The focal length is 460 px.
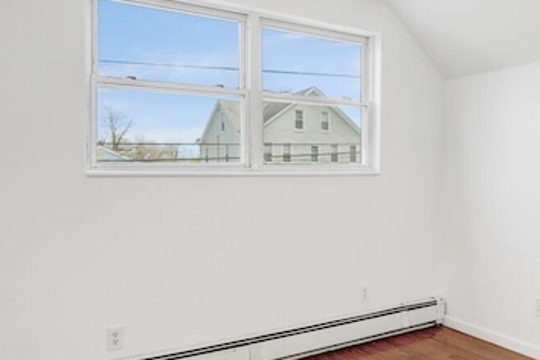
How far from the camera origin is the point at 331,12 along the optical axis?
326 cm

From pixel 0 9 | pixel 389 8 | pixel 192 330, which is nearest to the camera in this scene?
pixel 0 9

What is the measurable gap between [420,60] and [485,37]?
0.61m

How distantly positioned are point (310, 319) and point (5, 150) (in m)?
2.09

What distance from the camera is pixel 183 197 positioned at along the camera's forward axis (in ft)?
9.29

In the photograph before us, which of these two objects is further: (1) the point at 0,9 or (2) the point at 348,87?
(2) the point at 348,87

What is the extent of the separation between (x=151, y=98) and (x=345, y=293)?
6.21 ft

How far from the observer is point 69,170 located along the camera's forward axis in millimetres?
2557

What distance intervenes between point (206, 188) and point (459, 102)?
219 cm

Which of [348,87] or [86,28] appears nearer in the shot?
[86,28]

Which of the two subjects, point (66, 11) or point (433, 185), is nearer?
point (66, 11)

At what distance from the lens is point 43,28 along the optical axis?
8.21 feet

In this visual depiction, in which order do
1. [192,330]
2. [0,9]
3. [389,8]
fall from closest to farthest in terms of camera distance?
1. [0,9]
2. [192,330]
3. [389,8]

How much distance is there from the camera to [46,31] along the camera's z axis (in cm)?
251

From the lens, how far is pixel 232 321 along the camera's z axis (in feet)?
9.75

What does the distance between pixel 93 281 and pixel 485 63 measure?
3023 mm

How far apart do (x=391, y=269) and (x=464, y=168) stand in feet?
3.32

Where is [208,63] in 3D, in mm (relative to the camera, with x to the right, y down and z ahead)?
(-377, -743, 3017)

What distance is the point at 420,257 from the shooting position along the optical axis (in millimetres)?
3709

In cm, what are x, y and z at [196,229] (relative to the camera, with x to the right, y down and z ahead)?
(-43, 30, 286)

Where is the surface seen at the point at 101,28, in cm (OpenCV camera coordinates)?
(-94, -86, 276)

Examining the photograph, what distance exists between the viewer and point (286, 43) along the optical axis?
10.7 ft

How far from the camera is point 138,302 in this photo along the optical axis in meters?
2.71
